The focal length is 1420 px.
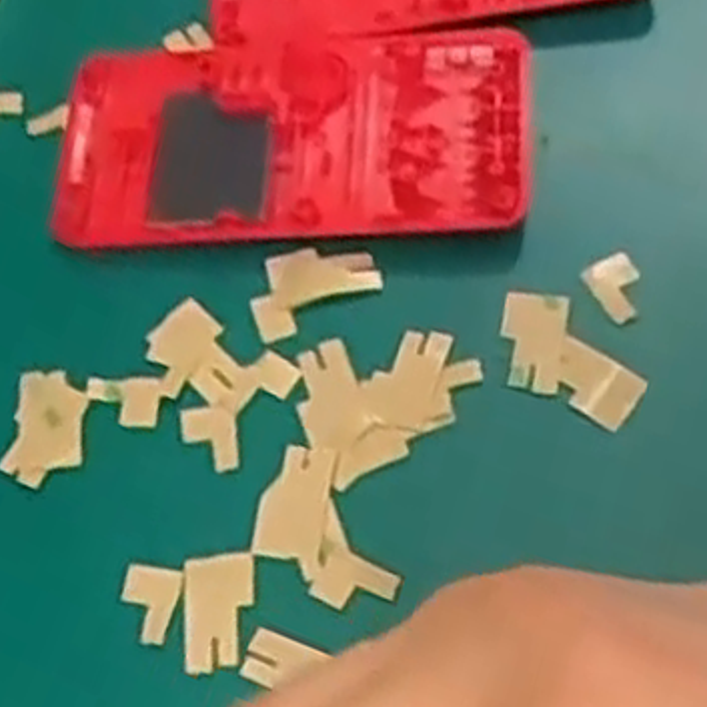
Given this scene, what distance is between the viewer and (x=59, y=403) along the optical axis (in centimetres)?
34.9

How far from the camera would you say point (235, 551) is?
0.324m

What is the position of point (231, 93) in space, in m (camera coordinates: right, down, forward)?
(-0.032, -0.068, 0.382)

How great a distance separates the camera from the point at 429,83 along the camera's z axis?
1.253 feet

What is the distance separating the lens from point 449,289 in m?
0.355

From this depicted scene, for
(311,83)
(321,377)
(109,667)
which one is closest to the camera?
(109,667)

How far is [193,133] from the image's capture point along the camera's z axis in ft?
1.239

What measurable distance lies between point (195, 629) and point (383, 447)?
0.061 m

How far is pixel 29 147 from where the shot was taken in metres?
0.393

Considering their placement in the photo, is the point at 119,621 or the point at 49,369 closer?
the point at 119,621

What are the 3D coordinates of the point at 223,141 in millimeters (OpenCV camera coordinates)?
(-34, -55, 375)

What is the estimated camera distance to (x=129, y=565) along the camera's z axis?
0.325m

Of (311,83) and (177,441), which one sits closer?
(177,441)

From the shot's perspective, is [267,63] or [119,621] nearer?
[119,621]

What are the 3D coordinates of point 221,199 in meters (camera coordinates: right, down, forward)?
(-0.034, -0.039, 0.367)

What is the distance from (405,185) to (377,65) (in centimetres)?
4.2

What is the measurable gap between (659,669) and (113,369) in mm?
213

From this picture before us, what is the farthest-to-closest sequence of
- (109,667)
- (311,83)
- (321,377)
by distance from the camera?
(311,83)
(321,377)
(109,667)

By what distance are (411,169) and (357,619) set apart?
0.394 ft

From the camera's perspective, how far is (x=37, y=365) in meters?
0.356

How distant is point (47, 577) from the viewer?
0.327 meters

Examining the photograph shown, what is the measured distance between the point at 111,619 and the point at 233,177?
0.119 metres

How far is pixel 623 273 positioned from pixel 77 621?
0.156 m
